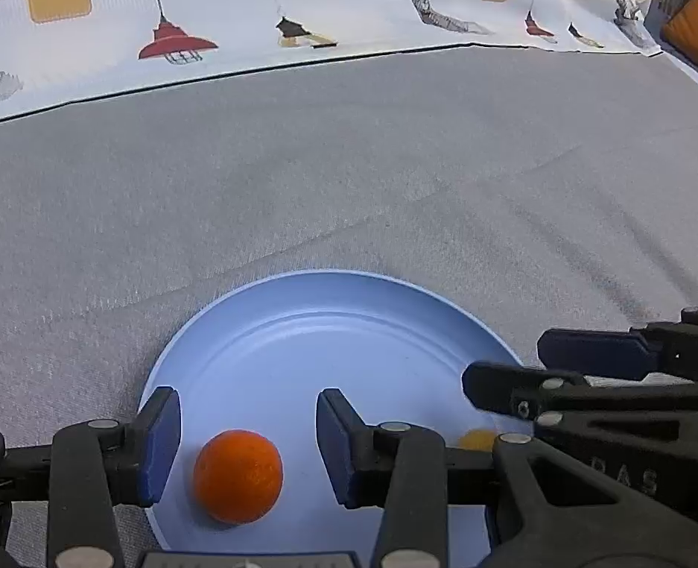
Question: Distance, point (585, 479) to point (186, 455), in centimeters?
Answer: I'd say 18.2 cm.

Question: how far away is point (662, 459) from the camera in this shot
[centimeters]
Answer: It's roughly 10.9 cm from the lens.

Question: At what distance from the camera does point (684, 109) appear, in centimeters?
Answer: The camera is 79.0 cm from point (684, 109).

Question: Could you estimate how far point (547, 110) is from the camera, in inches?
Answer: Roughly 22.8 in.

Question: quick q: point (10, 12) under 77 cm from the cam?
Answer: Yes

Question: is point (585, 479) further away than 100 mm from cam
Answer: No

